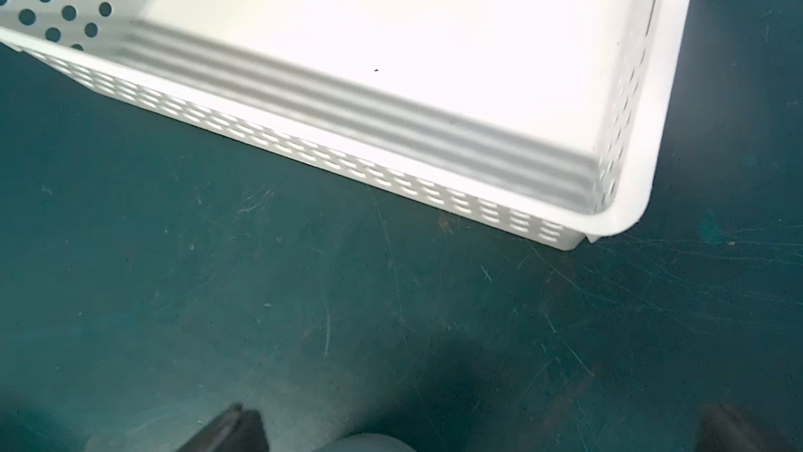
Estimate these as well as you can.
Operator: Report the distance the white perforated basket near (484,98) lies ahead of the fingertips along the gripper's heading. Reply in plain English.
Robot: 9 inches forward.
